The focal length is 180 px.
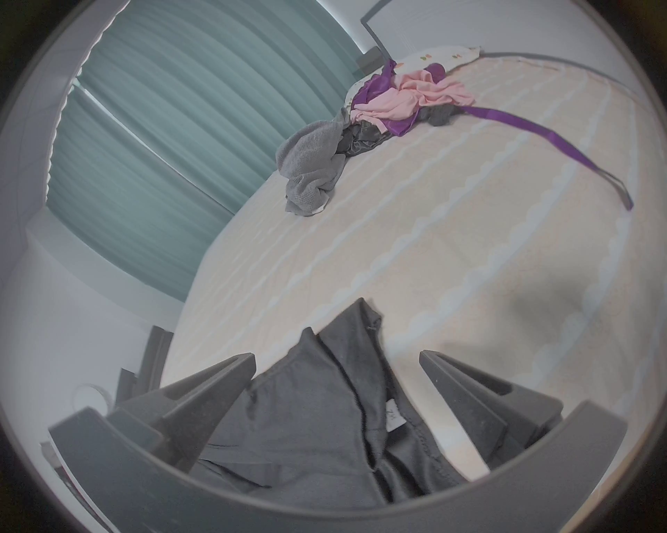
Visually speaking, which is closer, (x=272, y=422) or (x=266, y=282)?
(x=272, y=422)

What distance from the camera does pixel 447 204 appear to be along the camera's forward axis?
0.531 ft

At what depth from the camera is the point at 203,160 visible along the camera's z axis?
1131 millimetres

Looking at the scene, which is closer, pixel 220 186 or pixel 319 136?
pixel 319 136

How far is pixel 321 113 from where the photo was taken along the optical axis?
1.147m

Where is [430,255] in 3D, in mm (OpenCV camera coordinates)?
(88, -10, 151)

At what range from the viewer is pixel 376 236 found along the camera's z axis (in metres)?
0.206

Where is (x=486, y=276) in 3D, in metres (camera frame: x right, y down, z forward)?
(0.117, 0.007, 0.111)

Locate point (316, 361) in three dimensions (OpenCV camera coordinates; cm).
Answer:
(-1.6, 8.9, 15.7)

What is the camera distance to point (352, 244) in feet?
0.735

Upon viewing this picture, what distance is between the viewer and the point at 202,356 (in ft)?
1.197

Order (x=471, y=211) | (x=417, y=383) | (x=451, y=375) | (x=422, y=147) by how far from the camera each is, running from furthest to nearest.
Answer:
1. (x=422, y=147)
2. (x=471, y=211)
3. (x=417, y=383)
4. (x=451, y=375)

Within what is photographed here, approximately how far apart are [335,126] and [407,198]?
0.271m

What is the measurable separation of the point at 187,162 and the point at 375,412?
6.061 ft

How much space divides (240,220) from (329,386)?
3.155ft

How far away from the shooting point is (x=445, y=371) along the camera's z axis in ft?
0.213

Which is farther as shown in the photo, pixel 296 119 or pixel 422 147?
pixel 296 119

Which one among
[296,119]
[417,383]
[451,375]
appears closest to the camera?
[451,375]

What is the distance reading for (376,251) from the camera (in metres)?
0.194

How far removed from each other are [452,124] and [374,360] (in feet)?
1.203

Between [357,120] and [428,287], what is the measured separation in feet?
1.391

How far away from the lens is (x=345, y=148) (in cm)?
37.4

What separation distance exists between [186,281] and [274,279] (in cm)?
236.3
